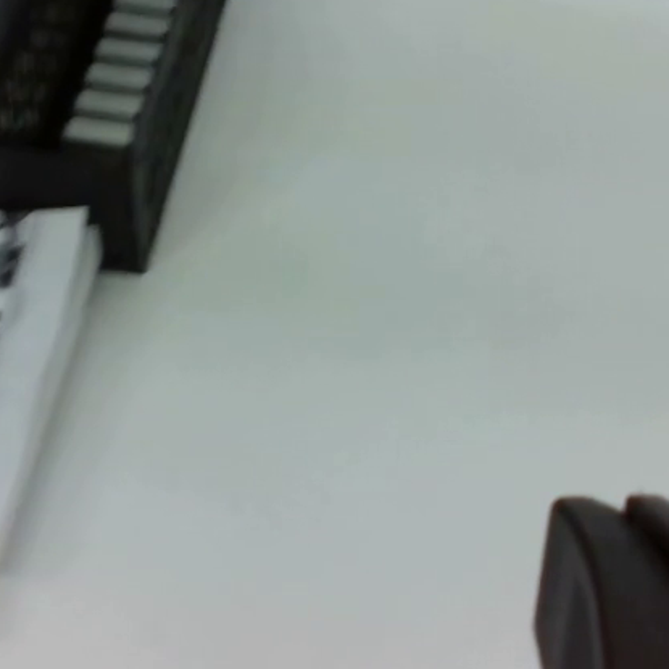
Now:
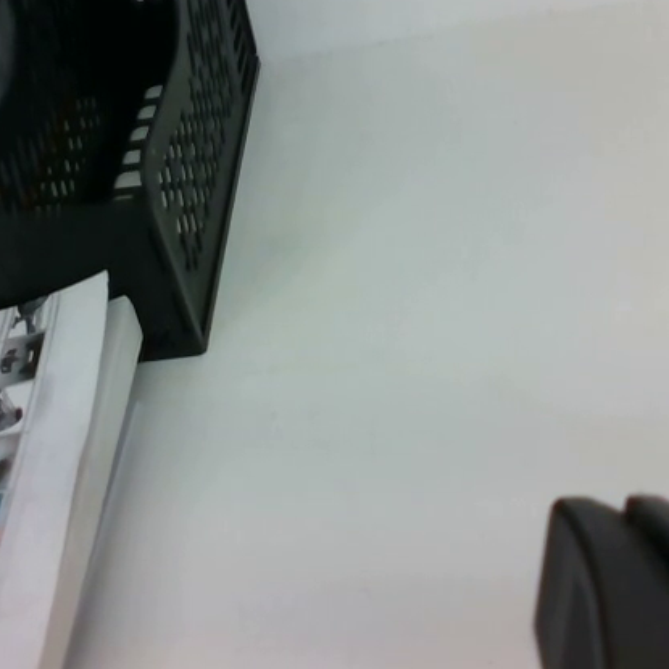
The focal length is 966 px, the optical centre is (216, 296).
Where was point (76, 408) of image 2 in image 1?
[44, 325]
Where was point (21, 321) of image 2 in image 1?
[3, 229]
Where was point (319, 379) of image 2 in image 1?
[240, 321]
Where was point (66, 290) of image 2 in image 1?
[47, 212]
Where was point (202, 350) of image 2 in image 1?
[147, 268]
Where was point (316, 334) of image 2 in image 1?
[244, 278]
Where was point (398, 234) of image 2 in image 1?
[328, 196]
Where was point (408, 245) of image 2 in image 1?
[334, 210]
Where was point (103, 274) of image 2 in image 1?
[83, 209]
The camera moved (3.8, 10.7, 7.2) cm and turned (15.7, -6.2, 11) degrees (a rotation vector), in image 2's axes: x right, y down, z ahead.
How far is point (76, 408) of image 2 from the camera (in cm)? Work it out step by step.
In image 1: (44, 325)
Lens distortion: small
Without the rotation = (44, 325) rotated by (-15.7, 6.2, -11) degrees = (179, 620)
Parallax in y = 620 - 408 = 212 px
Pixels from centre = 620 - 296 = 324 px
Depth = (focal length * move down - pixels from centre * move ahead) / parallax = (966 * 10.7 - 324 * 7.2) / 212 = (10336.2 - 2332.8) / 212 = 8003.4 / 212 = 37.8 cm
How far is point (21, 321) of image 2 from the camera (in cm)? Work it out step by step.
In image 1: (3, 229)
Lens distortion: small
Without the rotation = (3, 229) rotated by (-15.7, 6.2, -11) degrees = (123, 527)
Parallax in y = 527 - 321 = 206 px
Pixels from centre = 527 - 296 = 231 px
Depth = (focal length * move down - pixels from centre * move ahead) / parallax = (966 * 10.7 - 231 * 7.2) / 206 = (10336.2 - 1663.2) / 206 = 8673 / 206 = 42.1 cm
